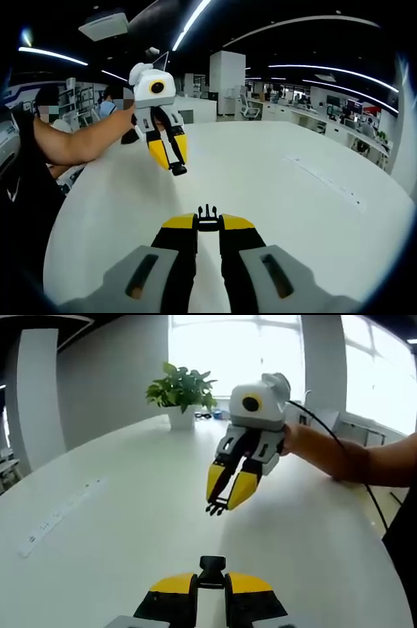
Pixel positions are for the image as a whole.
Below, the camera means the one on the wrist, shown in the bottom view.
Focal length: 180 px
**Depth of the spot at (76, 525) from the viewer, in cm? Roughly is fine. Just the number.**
25

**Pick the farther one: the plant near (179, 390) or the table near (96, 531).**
plant

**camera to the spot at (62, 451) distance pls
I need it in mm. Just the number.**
2047

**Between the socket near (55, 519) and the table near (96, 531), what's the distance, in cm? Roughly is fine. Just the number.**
13

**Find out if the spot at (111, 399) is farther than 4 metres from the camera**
no

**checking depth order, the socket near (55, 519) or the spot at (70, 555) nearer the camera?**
spot at (70, 555)

